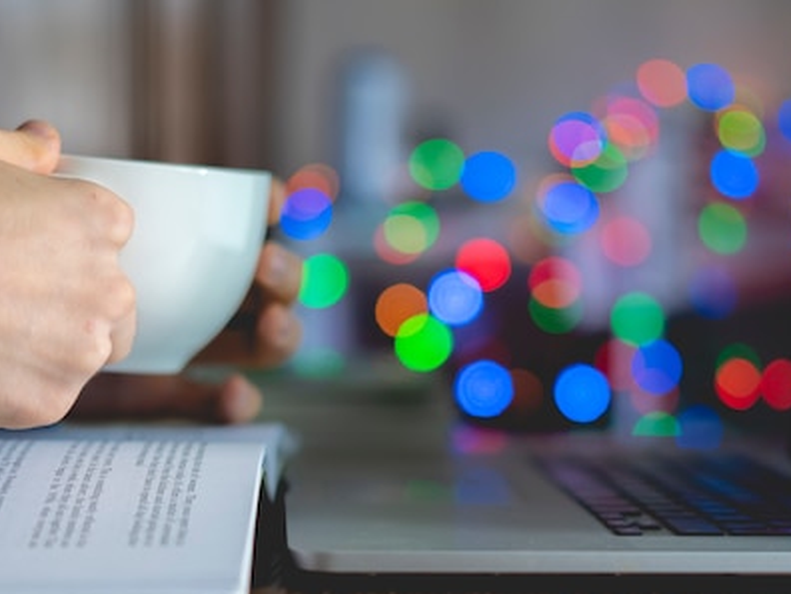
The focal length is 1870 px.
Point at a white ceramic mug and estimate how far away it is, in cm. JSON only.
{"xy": [182, 251], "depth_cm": 67.3}
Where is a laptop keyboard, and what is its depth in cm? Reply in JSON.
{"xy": [712, 499], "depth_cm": 71.7}
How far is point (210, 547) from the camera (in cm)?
60.6
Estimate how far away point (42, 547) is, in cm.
60.6
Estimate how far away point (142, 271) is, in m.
0.666
